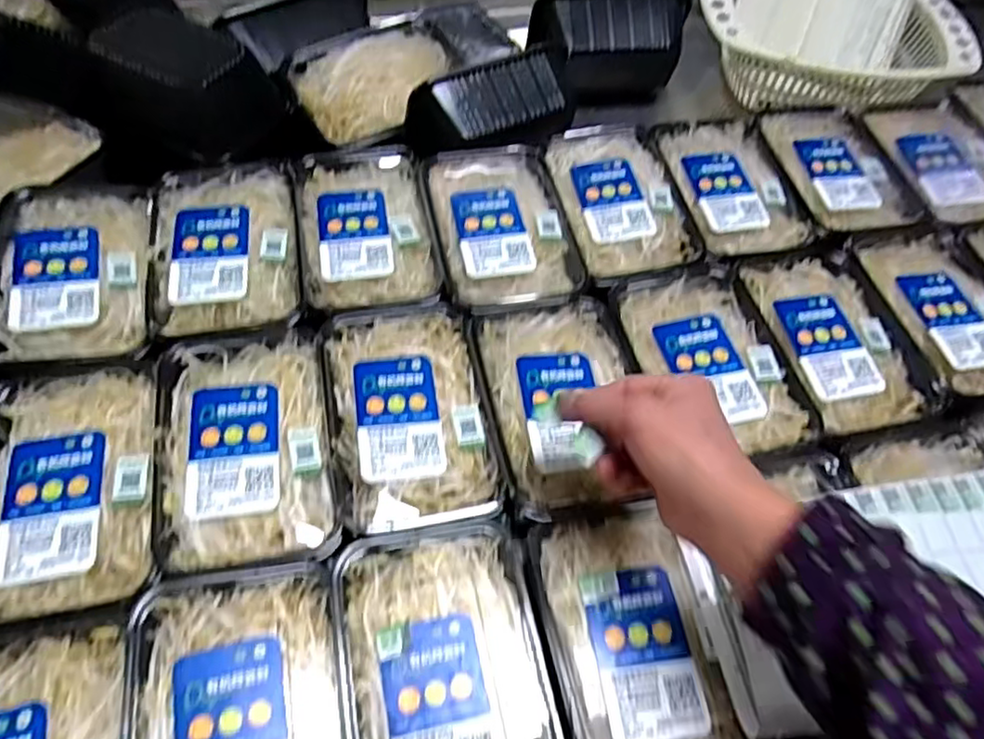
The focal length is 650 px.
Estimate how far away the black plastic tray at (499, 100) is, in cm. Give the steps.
Edge pixels: (404, 128), (571, 91)
True size ≈ 16.9 cm
Apparent size = √((571 − 404)² + (128 − 91)²) = 171 px
Distance from the camera = focal length × true size ÷ apparent size = 650 × 16.9 ÷ 171 = 64.2 cm
